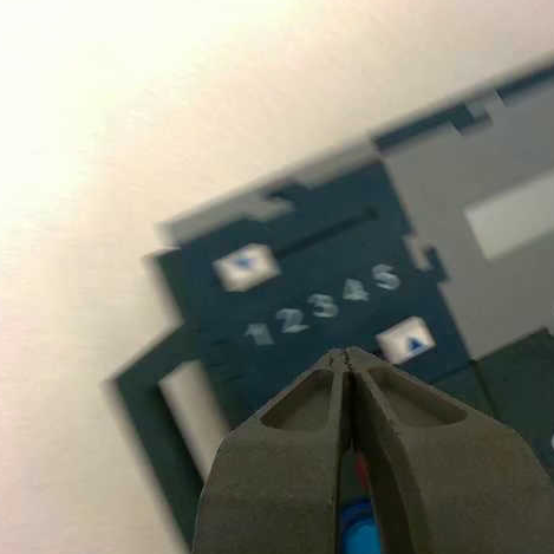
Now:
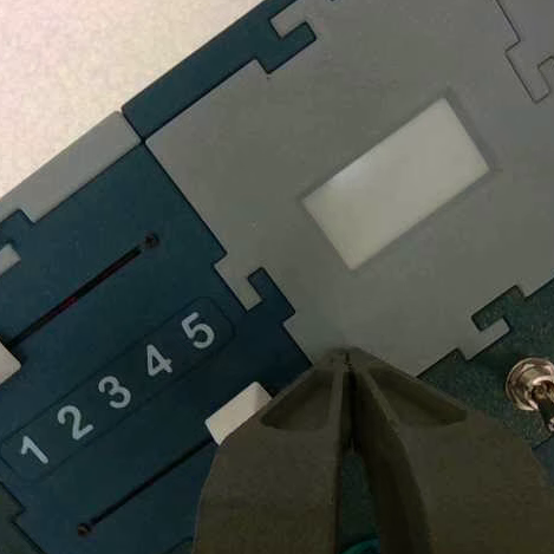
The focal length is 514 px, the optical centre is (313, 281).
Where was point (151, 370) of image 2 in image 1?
[345, 296]
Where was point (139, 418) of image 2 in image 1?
[334, 327]
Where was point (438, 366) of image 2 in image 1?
[532, 338]
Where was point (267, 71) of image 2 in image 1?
[460, 132]
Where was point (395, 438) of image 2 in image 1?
on the gripper
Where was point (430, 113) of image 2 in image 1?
[547, 175]
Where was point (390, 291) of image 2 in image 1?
[509, 278]
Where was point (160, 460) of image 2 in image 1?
hidden
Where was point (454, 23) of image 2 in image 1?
out of view
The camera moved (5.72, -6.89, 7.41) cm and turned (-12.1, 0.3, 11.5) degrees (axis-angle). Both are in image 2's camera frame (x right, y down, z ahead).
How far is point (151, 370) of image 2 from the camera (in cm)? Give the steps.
Match in image 1: (345, 296)
Lens distortion: small
Corrected for the turn = (345, 296) rotated by (12.1, -0.3, -11.5) degrees = (334, 181)
Disparity in y = 181 - 370 = -189 px
Pixels from centre = 181 - 281 = -100 px
Depth = (focal length * move down - pixels from centre * move ahead) / disparity = (514 * (-6.89) - (-100) * 7.41) / (-189) = (-3541.46 - (-741)) / (-189) = -2800.46 / (-189) = 14.8 cm
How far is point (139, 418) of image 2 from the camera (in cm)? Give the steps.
Match in image 1: (334, 327)
Lens distortion: small
Corrected for the turn = (334, 327) rotated by (12.1, -0.3, -11.5) degrees = (329, 214)
Disparity in y = 214 - 418 = -204 px
Pixels from centre = 214 - 281 = -67 px
Depth = (focal length * move down - pixels from centre * move ahead) / disparity = (514 * (-6.89) - (-67) * 7.41) / (-204) = (-3541.46 - (-496.47)) / (-204) = -3044.99 / (-204) = 14.9 cm
